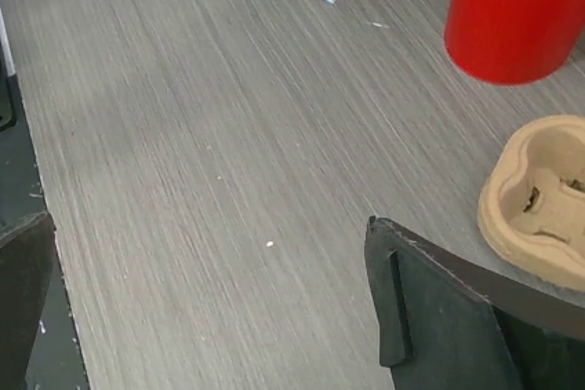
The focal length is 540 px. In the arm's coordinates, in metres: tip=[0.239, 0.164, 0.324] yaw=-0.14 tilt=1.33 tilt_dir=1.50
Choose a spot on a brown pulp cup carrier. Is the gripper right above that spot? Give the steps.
Brown pulp cup carrier: at (567, 199)
Going straight down, the gripper lands at: (309, 356)
Gap right in the image ~ 0.197 m
Gap up in the image ~ 0.100 m
Image right, in the arm's axes = (cos(yaw), sin(yaw)) = (cos(-0.14), sin(-0.14)) = (0.990, -0.140)
Image up, in the arm's axes = (-sin(yaw), cos(yaw)) = (0.140, 0.990)
Move = gap right * image right + gap up * image up = 0.197 * (0.990, -0.140) + 0.100 * (0.140, 0.990) = (0.209, 0.071) m
Target = tip + move = (0.239, 0.164) + (0.209, 0.071) = (0.448, 0.235) m
Distance to move = sqrt(0.209**2 + 0.071**2) = 0.221 m
Lined up (within 0.02 m)? 0.221 >= 0.02, so no
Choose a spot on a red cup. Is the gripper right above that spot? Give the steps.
Red cup: at (522, 7)
Going straight down, the gripper lands at: (309, 356)
Gap right in the image ~ 0.175 m
Gap up in the image ~ 0.220 m
Image right, in the arm's axes = (cos(yaw), sin(yaw)) = (cos(-0.14), sin(-0.14)) = (0.990, -0.140)
Image up, in the arm's axes = (-sin(yaw), cos(yaw)) = (0.140, 0.990)
Move = gap right * image right + gap up * image up = 0.175 * (0.990, -0.140) + 0.220 * (0.140, 0.990) = (0.204, 0.193) m
Target = tip + move = (0.239, 0.164) + (0.204, 0.193) = (0.443, 0.357) m
Distance to move = sqrt(0.204**2 + 0.193**2) = 0.281 m
Lined up (within 0.02 m)? 0.281 >= 0.02, so no
